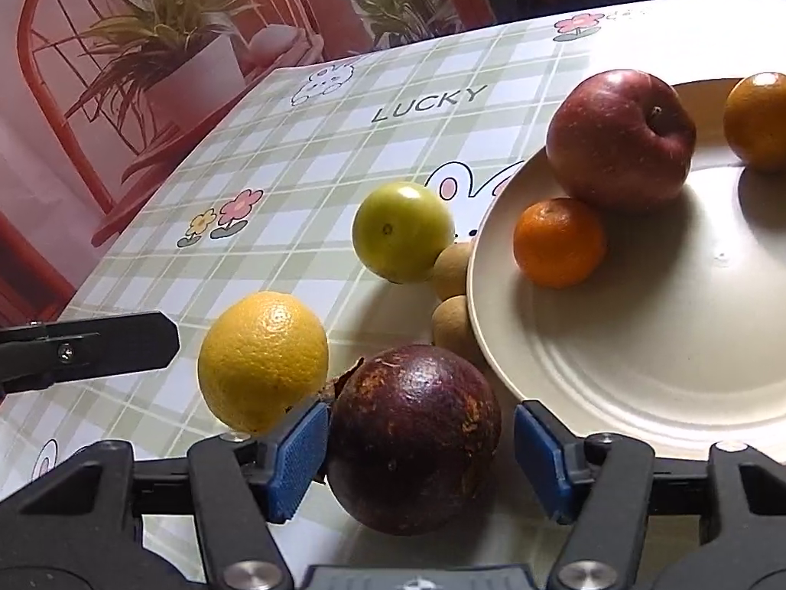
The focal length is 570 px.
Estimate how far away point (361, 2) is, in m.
0.916
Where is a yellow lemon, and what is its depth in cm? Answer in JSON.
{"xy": [264, 355], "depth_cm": 21.4}
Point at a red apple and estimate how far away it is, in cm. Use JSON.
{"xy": [621, 138], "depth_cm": 20.1}
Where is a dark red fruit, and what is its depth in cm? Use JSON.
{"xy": [417, 417], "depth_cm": 13.5}
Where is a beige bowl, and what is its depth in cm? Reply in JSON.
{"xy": [710, 327], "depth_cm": 18.5}
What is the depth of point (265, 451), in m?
0.100
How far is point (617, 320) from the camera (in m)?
0.207
